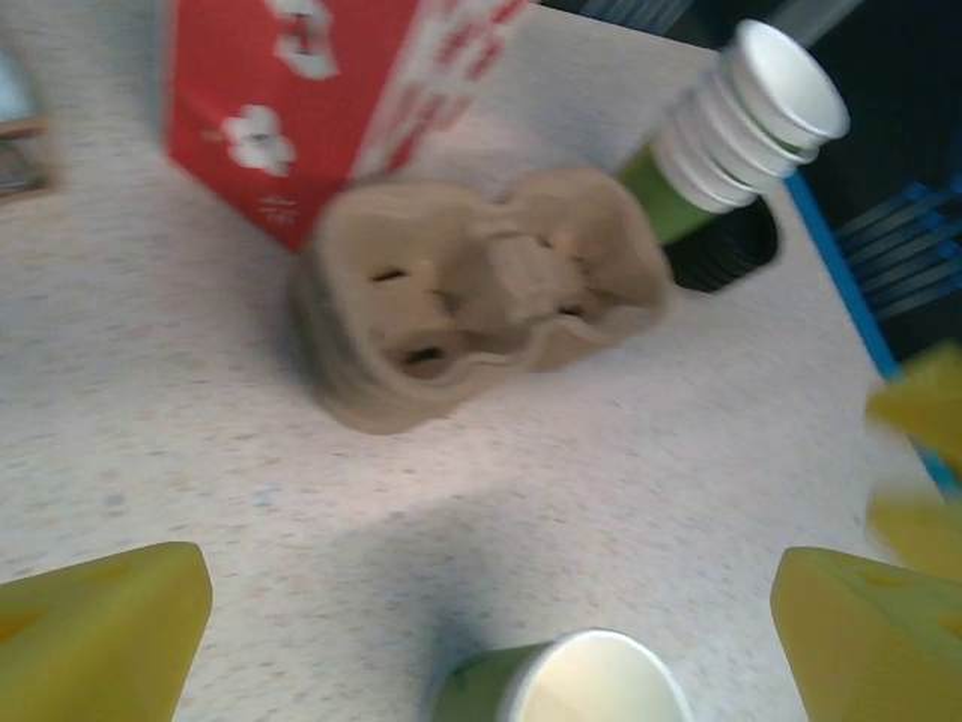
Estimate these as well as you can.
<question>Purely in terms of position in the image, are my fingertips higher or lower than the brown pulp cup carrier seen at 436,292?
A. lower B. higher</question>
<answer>A</answer>
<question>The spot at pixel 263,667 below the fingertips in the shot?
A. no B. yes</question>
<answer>B</answer>
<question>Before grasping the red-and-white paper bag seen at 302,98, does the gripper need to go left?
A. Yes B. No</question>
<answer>A</answer>
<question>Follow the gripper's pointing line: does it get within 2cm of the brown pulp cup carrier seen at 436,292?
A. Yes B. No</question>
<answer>B</answer>
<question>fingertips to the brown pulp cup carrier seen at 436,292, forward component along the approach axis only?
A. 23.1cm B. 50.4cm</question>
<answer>A</answer>
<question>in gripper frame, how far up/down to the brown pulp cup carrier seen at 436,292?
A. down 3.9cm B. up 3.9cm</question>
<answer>A</answer>
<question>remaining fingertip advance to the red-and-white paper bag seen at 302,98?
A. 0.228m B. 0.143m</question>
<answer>A</answer>
